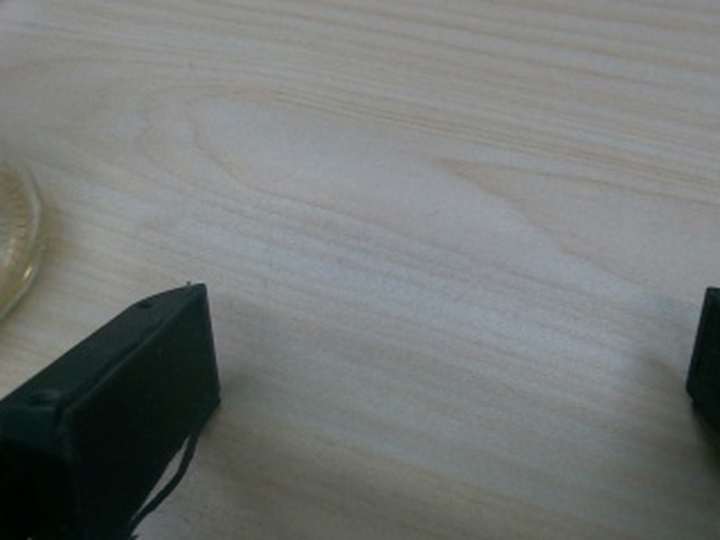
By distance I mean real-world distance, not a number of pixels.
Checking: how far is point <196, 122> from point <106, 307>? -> about 52 mm
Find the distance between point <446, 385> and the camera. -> about 93 mm
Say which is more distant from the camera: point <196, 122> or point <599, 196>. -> point <196, 122>
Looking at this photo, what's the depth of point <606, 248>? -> about 104 mm
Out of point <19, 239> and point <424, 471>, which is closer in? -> point <424, 471>
